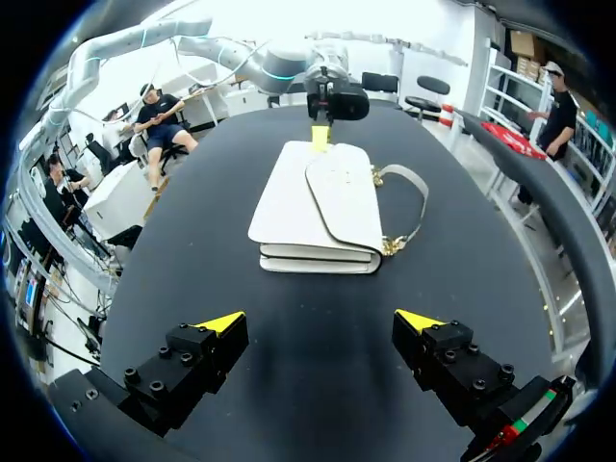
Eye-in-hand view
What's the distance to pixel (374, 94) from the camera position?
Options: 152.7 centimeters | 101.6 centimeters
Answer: 152.7 centimeters
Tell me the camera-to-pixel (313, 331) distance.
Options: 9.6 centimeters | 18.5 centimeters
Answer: 18.5 centimeters
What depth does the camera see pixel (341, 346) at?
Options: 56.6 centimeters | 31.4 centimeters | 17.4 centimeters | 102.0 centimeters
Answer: 17.4 centimeters
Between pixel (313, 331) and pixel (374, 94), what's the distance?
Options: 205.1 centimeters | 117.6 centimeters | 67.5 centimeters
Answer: 205.1 centimeters
